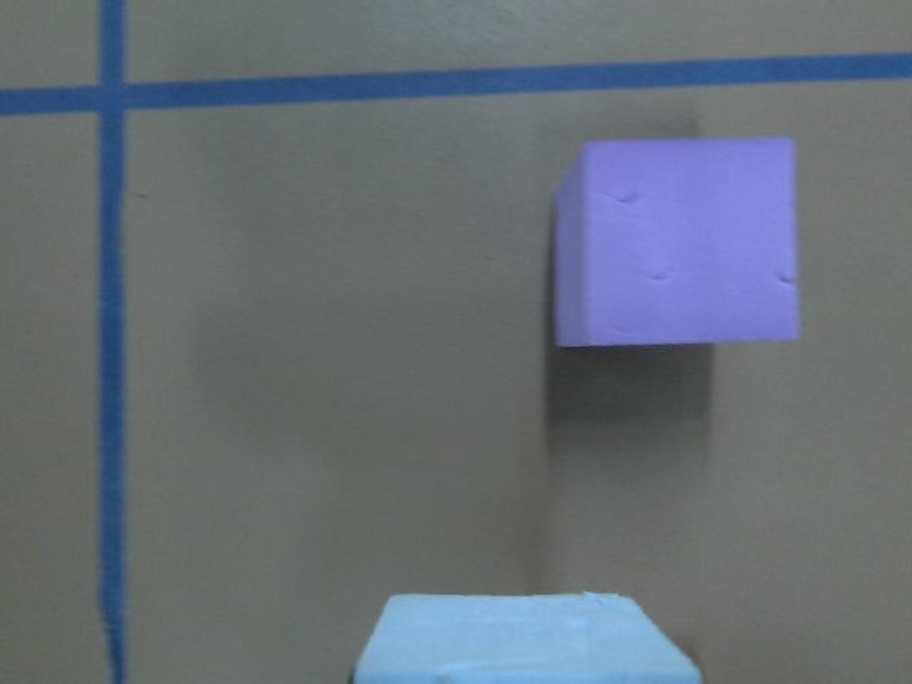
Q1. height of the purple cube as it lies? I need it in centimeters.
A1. 6.2

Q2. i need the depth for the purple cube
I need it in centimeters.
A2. 18.3

